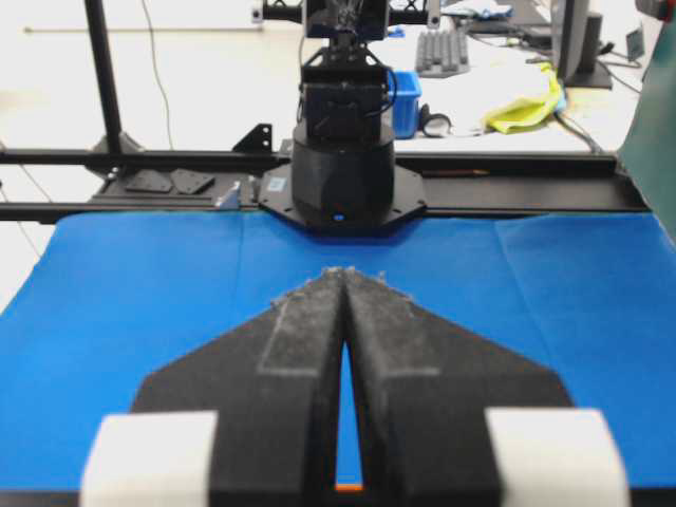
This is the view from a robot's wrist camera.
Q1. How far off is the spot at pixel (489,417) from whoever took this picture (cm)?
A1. 8.4

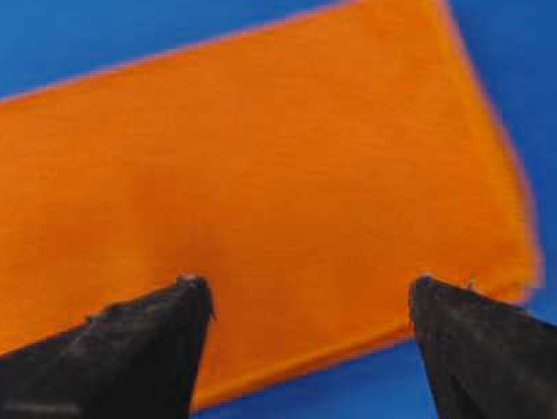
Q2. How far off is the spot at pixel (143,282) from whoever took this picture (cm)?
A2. 32.8

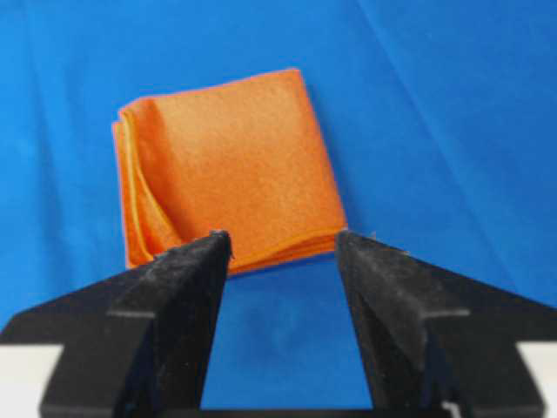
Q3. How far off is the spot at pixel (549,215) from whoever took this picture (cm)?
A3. 38.4

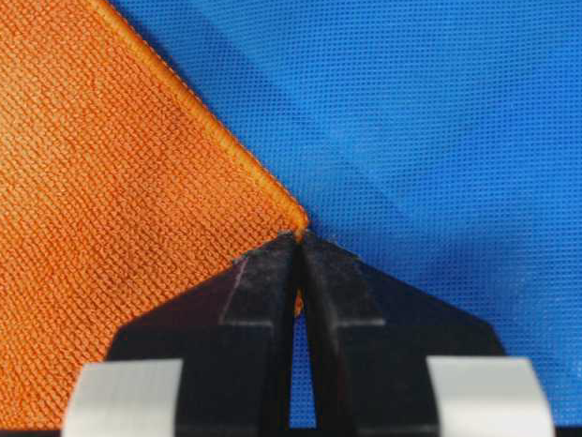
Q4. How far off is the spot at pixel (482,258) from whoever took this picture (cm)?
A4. 16.7

